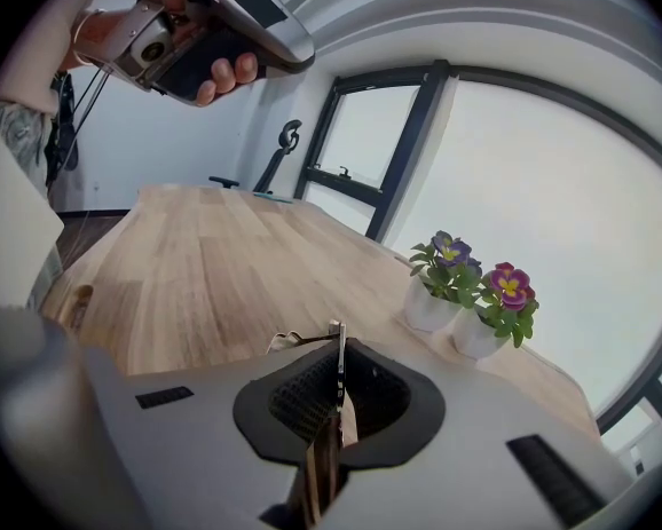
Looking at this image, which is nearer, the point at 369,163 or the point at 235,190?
the point at 235,190

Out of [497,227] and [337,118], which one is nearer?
[497,227]

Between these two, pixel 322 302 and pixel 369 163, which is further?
pixel 369 163

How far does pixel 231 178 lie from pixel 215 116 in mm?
734

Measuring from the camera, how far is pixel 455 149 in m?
0.63

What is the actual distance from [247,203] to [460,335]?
68.7 centimetres

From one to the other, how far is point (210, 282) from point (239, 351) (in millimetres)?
111

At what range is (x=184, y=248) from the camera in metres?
0.24

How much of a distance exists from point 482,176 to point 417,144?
0.35 meters

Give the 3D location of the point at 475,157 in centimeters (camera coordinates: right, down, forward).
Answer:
(67.5, -50.1, 56.5)

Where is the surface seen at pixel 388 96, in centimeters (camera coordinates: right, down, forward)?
(35.2, -106.7, 77.9)

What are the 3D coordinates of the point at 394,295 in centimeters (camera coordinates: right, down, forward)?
(12.3, 6.1, 32.2)

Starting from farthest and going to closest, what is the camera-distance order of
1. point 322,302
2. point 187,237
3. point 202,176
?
1. point 202,176
2. point 187,237
3. point 322,302

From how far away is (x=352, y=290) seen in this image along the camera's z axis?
296 millimetres

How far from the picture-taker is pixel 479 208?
60.0cm

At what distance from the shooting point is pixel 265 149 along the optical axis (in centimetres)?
145.3

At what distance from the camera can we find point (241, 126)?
140.7 cm

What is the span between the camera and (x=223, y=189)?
640 mm

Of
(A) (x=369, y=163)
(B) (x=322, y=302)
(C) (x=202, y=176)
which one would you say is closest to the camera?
(B) (x=322, y=302)

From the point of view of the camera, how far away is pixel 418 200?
0.82 m

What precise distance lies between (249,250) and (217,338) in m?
0.19

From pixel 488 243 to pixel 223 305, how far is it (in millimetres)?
922

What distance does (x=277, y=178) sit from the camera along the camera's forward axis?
1308mm
